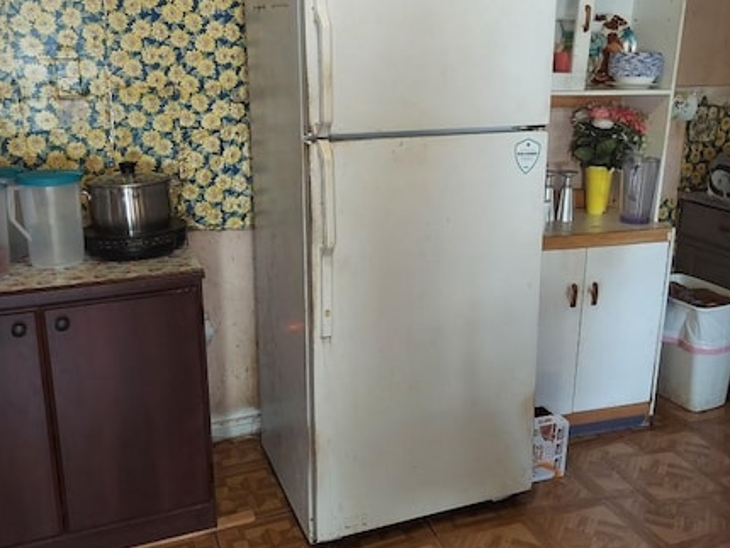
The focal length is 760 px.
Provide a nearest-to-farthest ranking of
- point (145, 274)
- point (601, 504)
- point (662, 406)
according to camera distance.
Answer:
point (145, 274) < point (601, 504) < point (662, 406)

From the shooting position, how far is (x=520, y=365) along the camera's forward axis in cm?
244

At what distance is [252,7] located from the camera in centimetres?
242

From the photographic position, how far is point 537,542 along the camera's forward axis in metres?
2.41

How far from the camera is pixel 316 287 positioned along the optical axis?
83.4 inches

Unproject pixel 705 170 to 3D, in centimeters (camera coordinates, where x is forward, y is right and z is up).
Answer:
(343, 157, 48)

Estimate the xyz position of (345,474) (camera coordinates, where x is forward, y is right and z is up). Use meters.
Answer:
(2.31, -0.06, -0.59)

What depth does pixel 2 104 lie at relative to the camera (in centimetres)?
242

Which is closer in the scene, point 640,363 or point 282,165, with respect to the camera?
point 282,165

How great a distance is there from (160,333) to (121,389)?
196mm

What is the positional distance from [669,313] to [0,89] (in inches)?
104

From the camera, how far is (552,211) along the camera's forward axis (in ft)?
9.73

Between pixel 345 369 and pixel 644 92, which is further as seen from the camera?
pixel 644 92

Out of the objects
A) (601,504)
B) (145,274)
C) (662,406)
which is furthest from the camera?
(662,406)

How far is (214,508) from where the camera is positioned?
8.14ft

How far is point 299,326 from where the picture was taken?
228cm

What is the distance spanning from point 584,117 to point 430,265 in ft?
4.02

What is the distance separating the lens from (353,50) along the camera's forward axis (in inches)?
77.2

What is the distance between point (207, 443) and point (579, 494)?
1274 mm

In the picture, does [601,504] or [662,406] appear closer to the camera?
[601,504]

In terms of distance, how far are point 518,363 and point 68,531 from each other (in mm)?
1441

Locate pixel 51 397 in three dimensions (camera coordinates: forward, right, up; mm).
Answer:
(2200, -876, -344)

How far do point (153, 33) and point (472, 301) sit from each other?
1.37 metres
